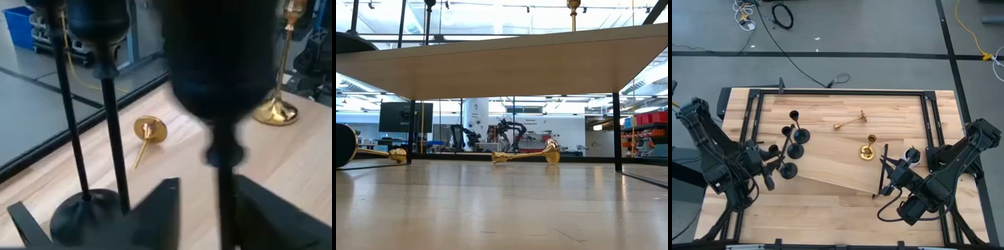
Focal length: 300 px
To line the gripper up with the black candle stick holder located at [220, 106], it should move 0.0 cm to the right and 3.7 cm up.
